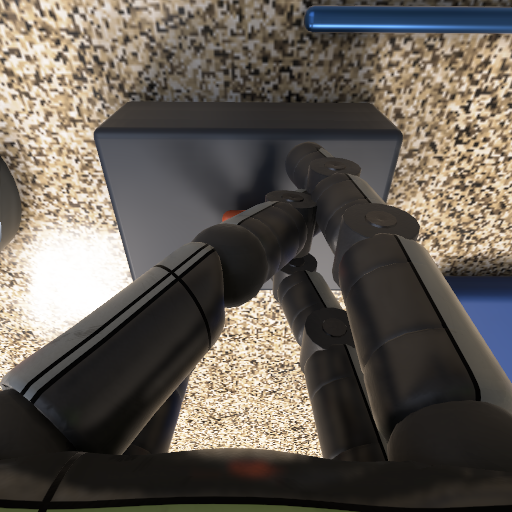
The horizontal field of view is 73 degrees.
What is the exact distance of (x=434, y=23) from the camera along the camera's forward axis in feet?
0.501

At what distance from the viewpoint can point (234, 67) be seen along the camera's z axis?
0.172m

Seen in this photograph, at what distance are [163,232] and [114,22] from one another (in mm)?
99

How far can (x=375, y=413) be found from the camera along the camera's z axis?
0.053 meters

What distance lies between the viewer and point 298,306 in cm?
11.3

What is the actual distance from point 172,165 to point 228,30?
7.1 cm

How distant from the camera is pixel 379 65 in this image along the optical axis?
0.562 ft

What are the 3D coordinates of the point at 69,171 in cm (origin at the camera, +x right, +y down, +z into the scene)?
(-10.9, -5.0, 20.4)

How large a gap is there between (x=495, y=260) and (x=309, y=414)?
9.25 inches

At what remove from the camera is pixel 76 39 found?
0.164 metres

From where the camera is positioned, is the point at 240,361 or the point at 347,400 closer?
the point at 347,400

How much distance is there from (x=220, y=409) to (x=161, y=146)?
30.0 centimetres

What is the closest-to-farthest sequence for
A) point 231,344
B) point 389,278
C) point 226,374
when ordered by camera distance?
point 389,278 < point 231,344 < point 226,374

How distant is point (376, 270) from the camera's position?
67 millimetres

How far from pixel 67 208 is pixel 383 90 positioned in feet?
0.644

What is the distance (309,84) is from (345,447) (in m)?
0.163

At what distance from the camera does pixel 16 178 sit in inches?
8.14

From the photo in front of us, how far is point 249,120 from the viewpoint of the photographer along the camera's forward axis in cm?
15.2

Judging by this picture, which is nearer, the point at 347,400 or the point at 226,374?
the point at 347,400

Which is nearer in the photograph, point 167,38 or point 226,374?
point 167,38

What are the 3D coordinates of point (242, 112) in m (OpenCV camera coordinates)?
(-0.006, -0.067, 0.162)

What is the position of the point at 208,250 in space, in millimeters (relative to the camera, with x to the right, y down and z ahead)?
(-9, -1, 69)

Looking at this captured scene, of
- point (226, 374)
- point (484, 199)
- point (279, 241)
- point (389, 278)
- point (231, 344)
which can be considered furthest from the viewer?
point (226, 374)
